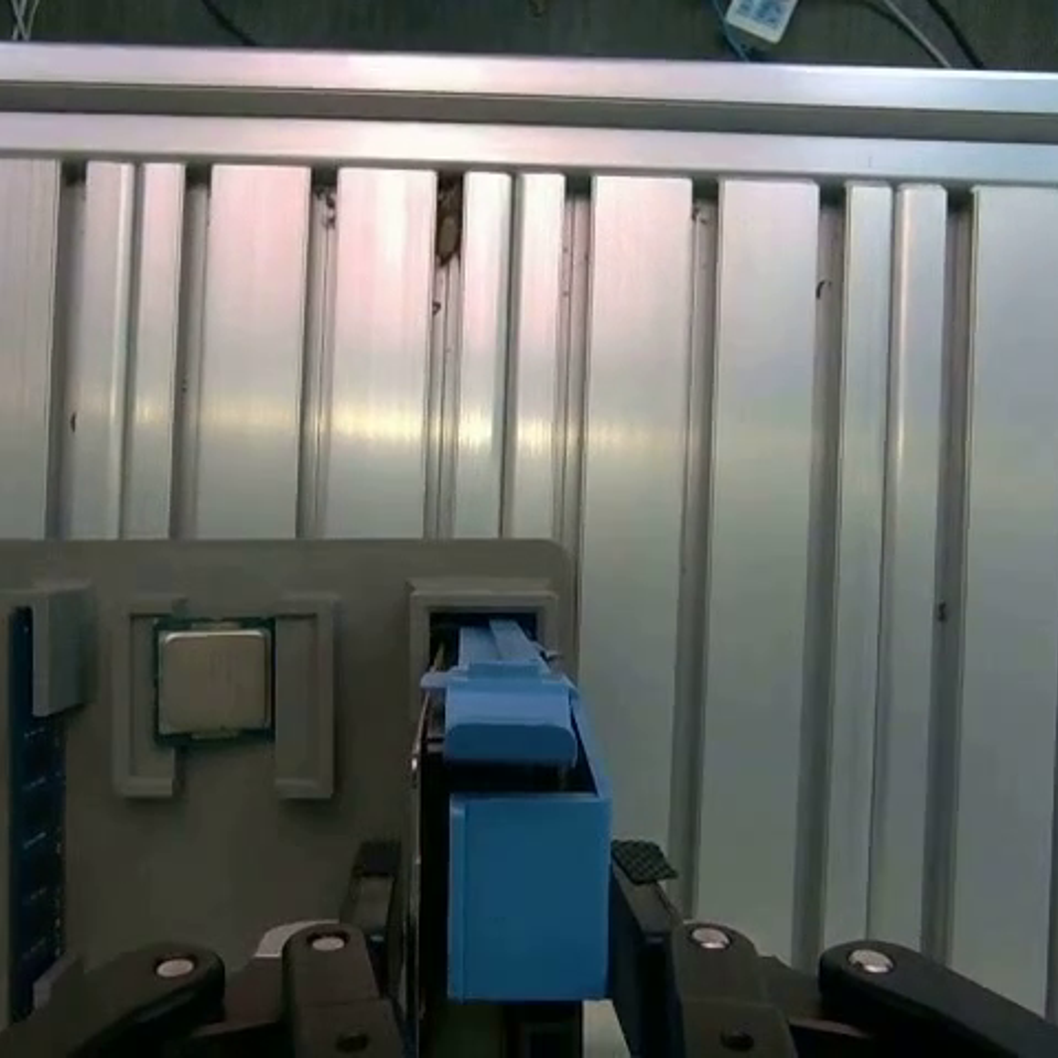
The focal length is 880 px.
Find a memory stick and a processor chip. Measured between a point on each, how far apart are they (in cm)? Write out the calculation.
Memory stick: pixel (25, 818), depth ~ 24.5 cm
Processor chip: pixel (214, 682), depth ~ 25.5 cm
Gap in the image plane ~ 6.3 cm
Depth gap = 25.5 - 24.5 = 1.0 cm
Distance = sqrt(gap in the image plane**2 + depth gap**2) = sqrt(6.3**2 + 1.0**2) = 6.4 cm
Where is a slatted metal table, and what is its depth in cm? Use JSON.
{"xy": [807, 554], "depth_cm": 27.3}
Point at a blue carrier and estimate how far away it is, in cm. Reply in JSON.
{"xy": [521, 838], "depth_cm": 11.2}
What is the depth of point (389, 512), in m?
0.27
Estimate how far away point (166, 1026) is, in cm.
9.7
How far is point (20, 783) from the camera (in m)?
0.24
